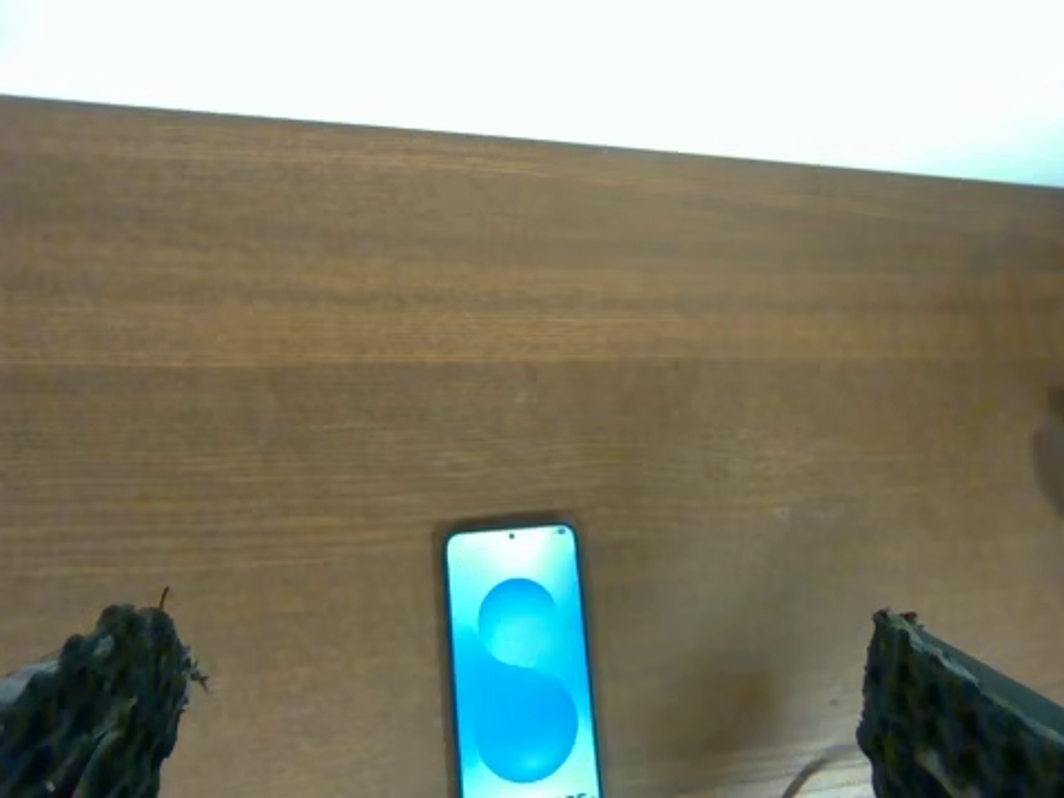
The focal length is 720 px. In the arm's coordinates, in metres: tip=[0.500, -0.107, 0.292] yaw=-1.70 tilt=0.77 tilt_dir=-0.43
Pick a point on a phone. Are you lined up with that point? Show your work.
Phone: at (524, 708)
Spot straight below the gripper: (372, 612)
Gap right in the picture ≈ 0.081 m
Gap up in the picture ≈ -0.048 m
Picture right, in the arm's axes = (cos(yaw), sin(yaw)) = (cos(-1.70), sin(-1.70)) = (-0.129, -0.992)
Picture up, in the arm's axes = (-sin(yaw), cos(yaw)) = (0.992, -0.129)
Move = gap right × picture right + gap up × picture up = 0.081 × (-0.129, -0.992) + (-0.048) × (0.992, -0.129) = (-0.058, -0.074) m
Target = tip + move = (0.500, -0.107) + (-0.058, -0.074) = (0.442, -0.181) m
Length of the move = √((-0.058)² + (-0.074)²) = 0.094 m
Lined up (within 0.02 m)? 0.094 ≥ 0.02, so no
